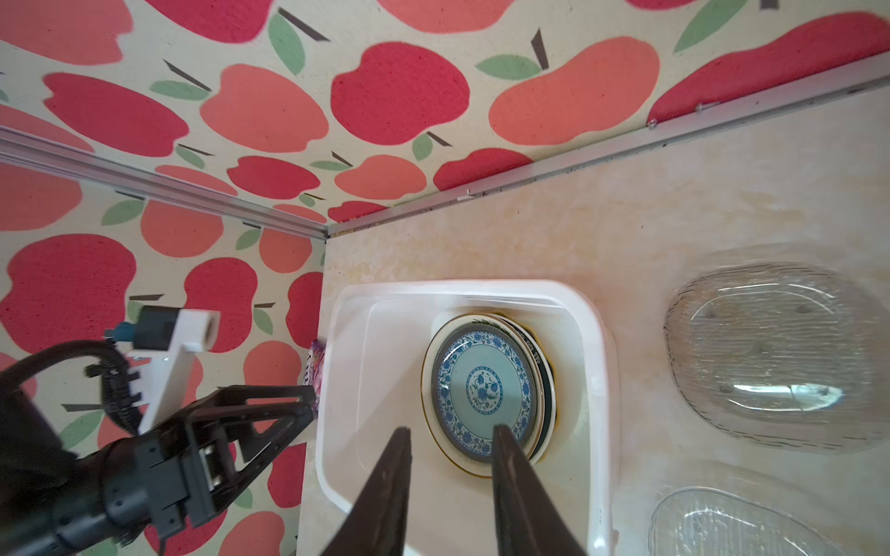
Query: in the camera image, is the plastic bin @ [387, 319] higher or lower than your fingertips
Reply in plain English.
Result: The plastic bin @ [387, 319] is higher in the camera image.
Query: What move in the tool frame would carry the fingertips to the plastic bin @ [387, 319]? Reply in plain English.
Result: Using the gripper's own axes, the move from the fingertips to the plastic bin @ [387, 319] is 8.8 cm to the left, 17.5 cm down and 31.4 cm forward.
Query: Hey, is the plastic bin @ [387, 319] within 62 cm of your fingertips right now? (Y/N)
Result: Y
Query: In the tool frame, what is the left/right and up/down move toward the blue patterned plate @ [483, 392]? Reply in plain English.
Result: To line the gripper up with the blue patterned plate @ [483, 392] in its own frame, it should move 4.5 cm to the right and 21.6 cm down.
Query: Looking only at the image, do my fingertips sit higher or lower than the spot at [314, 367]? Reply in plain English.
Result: In the image, the fingertips appear lower than the spot at [314, 367].
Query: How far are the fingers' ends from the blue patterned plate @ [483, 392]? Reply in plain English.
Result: The blue patterned plate @ [483, 392] sits 31.6 cm from the gripper's fingertips.
